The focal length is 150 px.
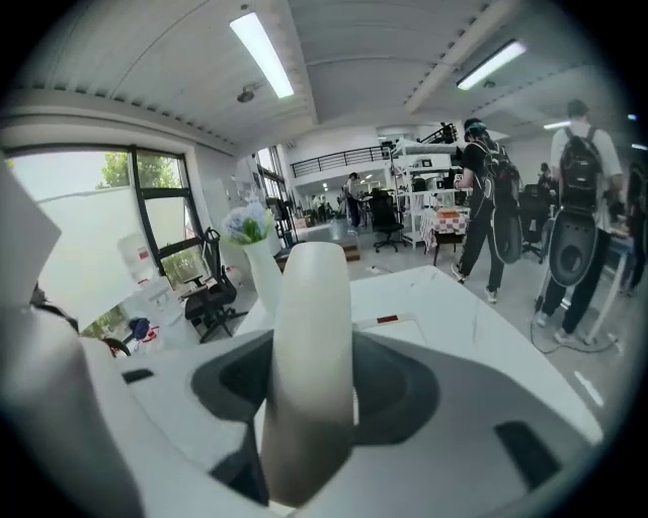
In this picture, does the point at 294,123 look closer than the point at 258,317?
No

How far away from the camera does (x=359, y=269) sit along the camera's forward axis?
90.01 inches

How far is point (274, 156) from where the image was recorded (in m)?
4.41

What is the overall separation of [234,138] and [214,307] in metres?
3.17

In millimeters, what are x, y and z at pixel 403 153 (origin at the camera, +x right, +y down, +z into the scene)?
(1442, -1779, 2066)

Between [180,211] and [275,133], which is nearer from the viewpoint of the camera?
[180,211]

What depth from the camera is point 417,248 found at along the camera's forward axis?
8.223ft

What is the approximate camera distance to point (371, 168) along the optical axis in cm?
452.4

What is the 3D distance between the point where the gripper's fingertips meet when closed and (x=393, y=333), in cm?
19.1

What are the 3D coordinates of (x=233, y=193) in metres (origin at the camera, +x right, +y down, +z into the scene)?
(-1.345, -1.042, 2.151)

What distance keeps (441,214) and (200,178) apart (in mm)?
3570

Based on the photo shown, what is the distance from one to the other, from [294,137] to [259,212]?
3233mm

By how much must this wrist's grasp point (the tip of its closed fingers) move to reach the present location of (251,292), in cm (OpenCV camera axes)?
(-110.2, 52.0, 230.9)

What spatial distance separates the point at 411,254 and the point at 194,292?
2.96m

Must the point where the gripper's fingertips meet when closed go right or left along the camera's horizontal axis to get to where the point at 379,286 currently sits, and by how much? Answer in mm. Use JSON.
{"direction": "right", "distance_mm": 208}

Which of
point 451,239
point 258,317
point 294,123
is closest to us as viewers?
point 258,317

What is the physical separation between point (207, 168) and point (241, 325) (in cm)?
287.4

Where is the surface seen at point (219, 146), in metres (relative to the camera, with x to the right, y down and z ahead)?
(-1.868, -2.143, 2.202)

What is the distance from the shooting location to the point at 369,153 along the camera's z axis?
4427 mm

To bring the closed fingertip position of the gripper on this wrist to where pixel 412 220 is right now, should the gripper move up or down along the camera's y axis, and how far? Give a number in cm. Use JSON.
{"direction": "up", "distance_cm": 73.3}

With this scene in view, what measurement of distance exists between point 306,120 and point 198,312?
3.50 metres

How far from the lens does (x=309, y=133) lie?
2.52 meters

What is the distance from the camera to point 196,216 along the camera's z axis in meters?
2.11

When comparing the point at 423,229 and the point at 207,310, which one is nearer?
the point at 207,310

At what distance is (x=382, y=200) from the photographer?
2.79 meters

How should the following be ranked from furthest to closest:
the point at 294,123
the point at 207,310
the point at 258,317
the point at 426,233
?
1. the point at 294,123
2. the point at 426,233
3. the point at 207,310
4. the point at 258,317

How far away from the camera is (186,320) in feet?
4.01
